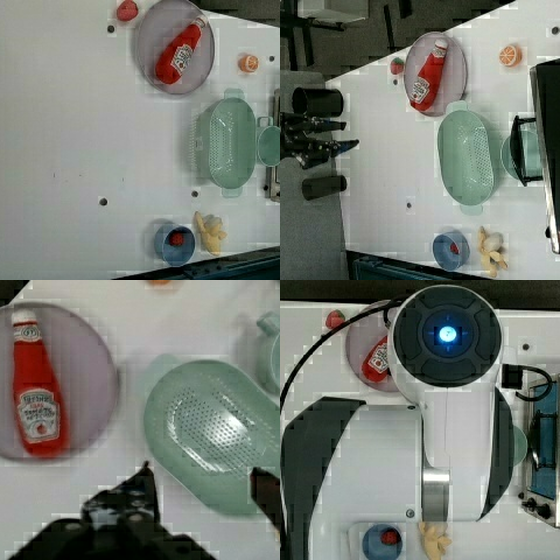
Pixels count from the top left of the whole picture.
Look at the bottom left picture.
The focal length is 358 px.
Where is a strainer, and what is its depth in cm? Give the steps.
Position in the image: (224, 434)
Opposite edges: (182, 483), (265, 395)
Size in pixels = √((265 - 182)² + (483 - 395)²) = 121 px
True size ≈ 17.7 cm
Depth = focal length · true size / size in pixels = 358 · 17.7 / 121 = 52.4 cm
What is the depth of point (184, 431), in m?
0.546
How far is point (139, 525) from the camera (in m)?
0.105
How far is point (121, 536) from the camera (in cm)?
10.4
